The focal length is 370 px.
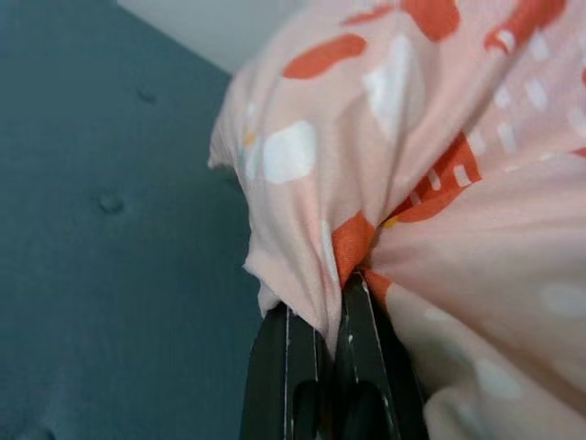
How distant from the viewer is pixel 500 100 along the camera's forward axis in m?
0.112

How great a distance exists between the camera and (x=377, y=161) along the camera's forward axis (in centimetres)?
9.3

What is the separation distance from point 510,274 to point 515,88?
0.068 metres

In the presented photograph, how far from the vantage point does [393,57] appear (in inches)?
3.93

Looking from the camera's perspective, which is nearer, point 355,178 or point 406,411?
point 406,411

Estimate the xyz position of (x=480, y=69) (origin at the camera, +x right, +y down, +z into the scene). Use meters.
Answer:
(0.055, -0.044, 0.109)

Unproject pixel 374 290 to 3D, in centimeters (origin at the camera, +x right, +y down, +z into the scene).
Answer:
(1.8, 1.5, 8.2)

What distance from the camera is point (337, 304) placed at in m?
0.076

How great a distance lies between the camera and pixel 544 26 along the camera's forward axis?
112mm

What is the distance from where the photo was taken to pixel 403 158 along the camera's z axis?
99mm

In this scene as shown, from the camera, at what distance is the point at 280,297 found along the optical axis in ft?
0.260

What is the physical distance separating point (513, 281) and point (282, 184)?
53 millimetres

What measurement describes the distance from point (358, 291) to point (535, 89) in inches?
3.37

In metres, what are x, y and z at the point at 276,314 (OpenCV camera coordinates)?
(-0.004, 0.020, 0.078)

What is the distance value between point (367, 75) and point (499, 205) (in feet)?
0.156

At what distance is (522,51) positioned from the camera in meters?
0.113

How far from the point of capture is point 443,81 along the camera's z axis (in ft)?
0.352

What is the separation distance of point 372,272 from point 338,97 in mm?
47

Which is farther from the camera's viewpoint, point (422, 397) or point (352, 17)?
point (352, 17)

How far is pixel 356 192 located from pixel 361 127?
0.060ft
